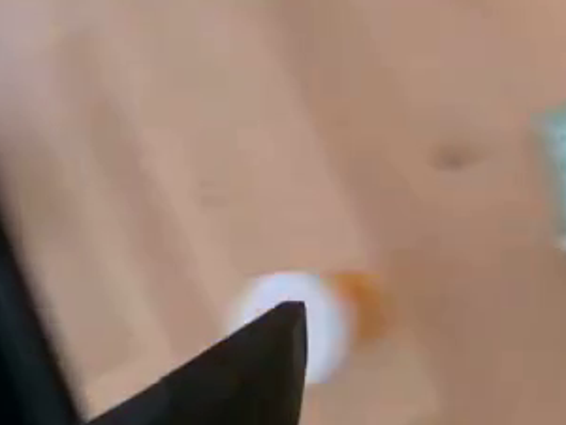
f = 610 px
Find the distance between the spot at pixel [243, 196] and the camera. 324 mm.
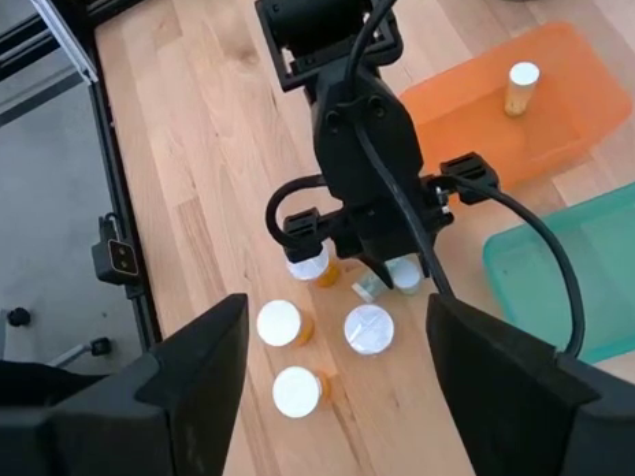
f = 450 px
Find the distance between the spot at pixel [463, 255] and the camera. 473 mm.
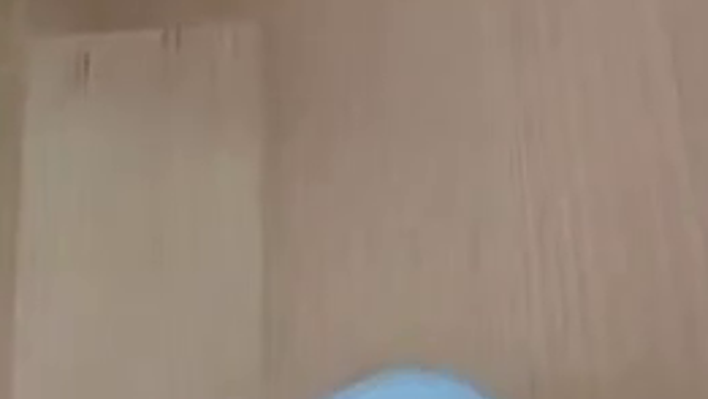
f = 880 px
Find the distance between the spot at pixel [47, 294] and the camera. 162 mm.
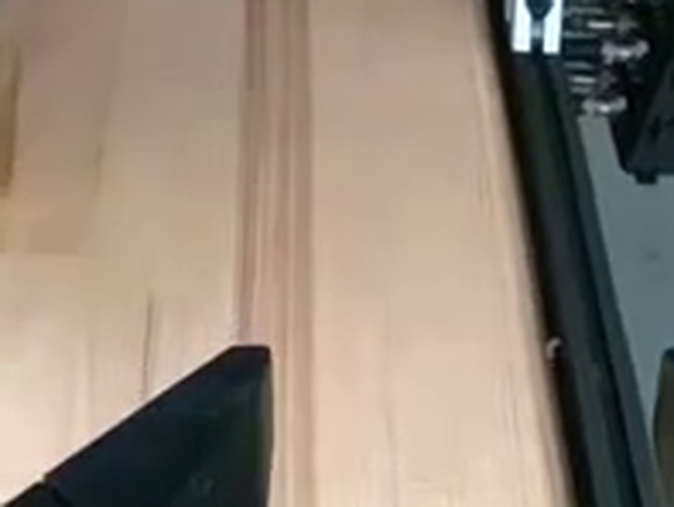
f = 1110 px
Find the distance between the spot at pixel [206, 299] and the camera. 353 mm.
